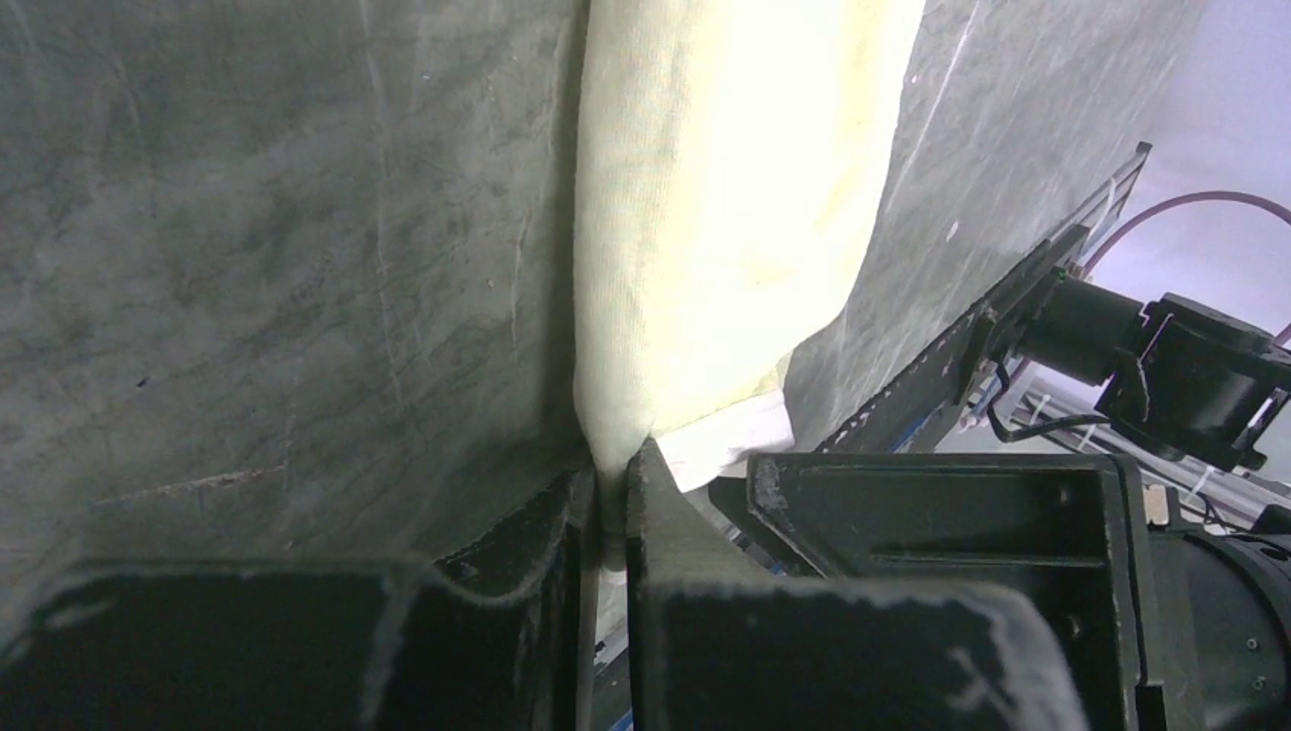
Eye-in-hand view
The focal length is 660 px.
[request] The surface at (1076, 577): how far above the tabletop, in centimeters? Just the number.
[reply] 9.5
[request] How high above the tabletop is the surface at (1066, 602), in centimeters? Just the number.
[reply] 9.6
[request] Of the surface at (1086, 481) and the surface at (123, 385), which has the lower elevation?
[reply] surface at (123, 385)
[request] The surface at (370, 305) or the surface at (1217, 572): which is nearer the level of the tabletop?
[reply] surface at (370, 305)
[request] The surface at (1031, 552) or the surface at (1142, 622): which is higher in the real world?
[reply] surface at (1142, 622)
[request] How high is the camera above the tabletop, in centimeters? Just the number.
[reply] 8.3
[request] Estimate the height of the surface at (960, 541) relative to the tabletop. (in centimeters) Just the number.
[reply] 7.1
